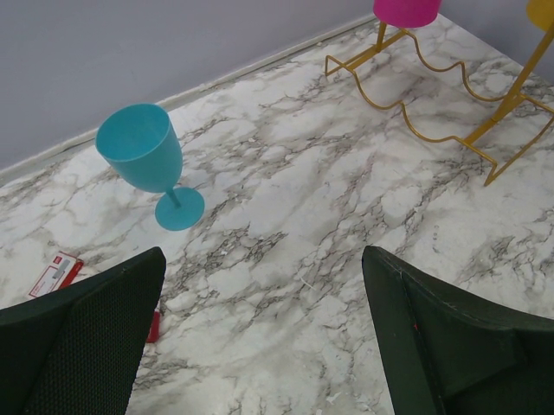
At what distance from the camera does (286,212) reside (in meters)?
0.494

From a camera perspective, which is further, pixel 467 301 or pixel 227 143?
pixel 227 143

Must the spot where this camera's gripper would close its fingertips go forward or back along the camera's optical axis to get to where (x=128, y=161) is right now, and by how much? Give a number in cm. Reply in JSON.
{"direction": "forward", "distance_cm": 19.5}

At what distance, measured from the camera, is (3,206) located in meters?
0.527

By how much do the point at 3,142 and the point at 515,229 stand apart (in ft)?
2.577

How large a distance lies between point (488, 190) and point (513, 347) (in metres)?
0.517

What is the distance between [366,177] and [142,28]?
0.420 metres

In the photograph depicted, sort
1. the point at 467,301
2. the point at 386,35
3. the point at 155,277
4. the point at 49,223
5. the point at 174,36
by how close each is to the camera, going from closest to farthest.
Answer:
the point at 467,301
the point at 155,277
the point at 49,223
the point at 174,36
the point at 386,35

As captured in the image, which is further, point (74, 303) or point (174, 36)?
point (174, 36)

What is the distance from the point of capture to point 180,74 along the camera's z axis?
61.8cm

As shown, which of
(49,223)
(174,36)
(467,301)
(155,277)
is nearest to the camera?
(467,301)

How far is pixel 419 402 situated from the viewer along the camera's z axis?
0.303 feet

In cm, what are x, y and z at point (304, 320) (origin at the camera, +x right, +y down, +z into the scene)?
(3.0, 13.3, 41.6)

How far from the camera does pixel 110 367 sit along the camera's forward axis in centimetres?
9.9

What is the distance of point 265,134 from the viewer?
57.2 centimetres

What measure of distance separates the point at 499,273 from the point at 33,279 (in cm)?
62.3

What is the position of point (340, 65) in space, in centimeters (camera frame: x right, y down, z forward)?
(10.5, -25.5, 58.7)

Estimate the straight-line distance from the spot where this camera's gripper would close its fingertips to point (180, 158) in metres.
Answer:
0.294

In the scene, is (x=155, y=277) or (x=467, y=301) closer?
(x=467, y=301)

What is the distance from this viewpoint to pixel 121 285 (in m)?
0.107

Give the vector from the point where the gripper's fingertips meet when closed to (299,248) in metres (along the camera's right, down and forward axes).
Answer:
(0.034, 0.031, 0.316)

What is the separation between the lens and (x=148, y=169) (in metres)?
0.365

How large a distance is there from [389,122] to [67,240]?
537mm

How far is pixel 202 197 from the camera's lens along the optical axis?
0.514 meters

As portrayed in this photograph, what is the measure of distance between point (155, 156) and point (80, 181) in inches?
10.56

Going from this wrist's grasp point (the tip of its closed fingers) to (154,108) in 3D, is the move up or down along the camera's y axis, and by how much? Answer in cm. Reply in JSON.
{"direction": "up", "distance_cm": 13.6}

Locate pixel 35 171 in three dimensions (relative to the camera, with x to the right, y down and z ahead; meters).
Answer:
(-0.409, -0.068, 0.560)
